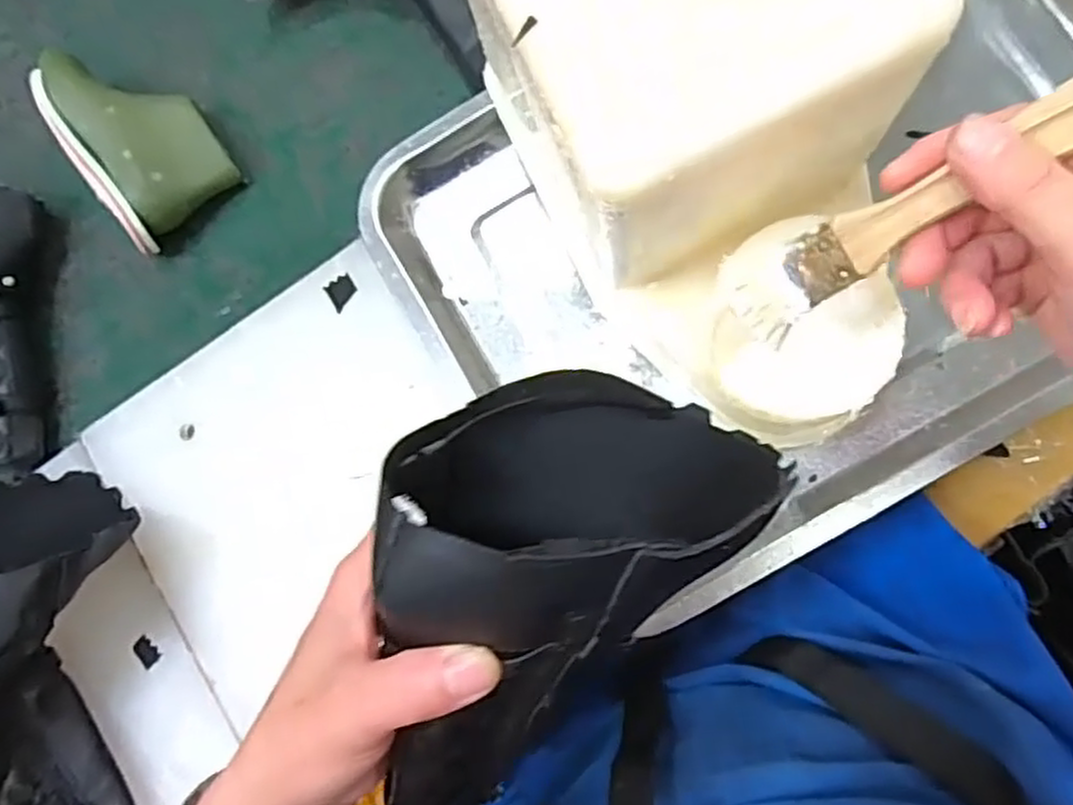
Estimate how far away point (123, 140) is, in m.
0.446
